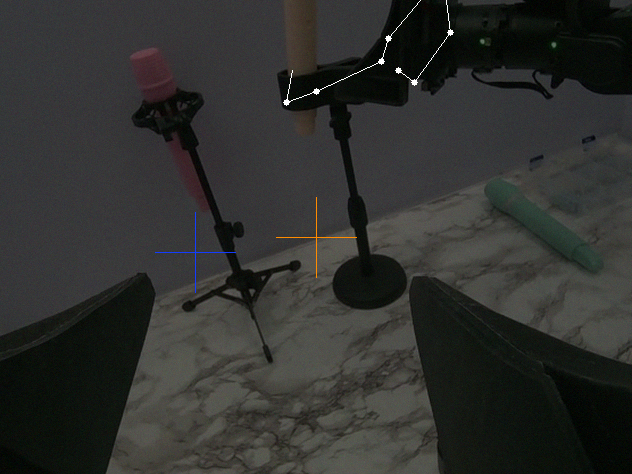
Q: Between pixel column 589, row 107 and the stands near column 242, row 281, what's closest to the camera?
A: stands near column 242, row 281
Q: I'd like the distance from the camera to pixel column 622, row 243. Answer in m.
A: 0.645
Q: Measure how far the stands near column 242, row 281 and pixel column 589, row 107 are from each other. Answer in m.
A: 0.739
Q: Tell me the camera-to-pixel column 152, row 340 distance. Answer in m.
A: 0.664
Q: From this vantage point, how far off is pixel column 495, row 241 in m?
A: 0.703
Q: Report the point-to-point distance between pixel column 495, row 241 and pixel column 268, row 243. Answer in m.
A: 0.372
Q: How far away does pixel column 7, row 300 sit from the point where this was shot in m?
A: 0.676
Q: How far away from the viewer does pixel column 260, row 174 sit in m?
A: 0.714
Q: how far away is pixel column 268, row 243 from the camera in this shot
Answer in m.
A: 0.783
